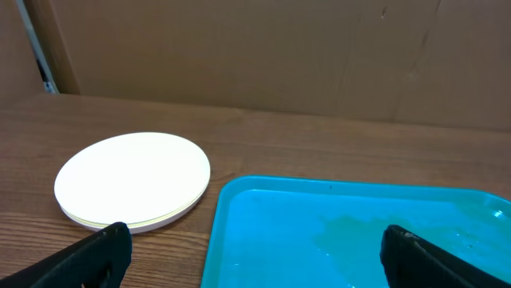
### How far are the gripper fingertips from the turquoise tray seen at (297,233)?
The turquoise tray is located 8.9 inches from the end effector's fingertips.

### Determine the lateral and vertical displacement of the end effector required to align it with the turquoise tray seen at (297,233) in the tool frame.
To center the turquoise tray seen at (297,233) on the tool axis, the gripper moves 1.9 inches to the right and 6.1 inches down.

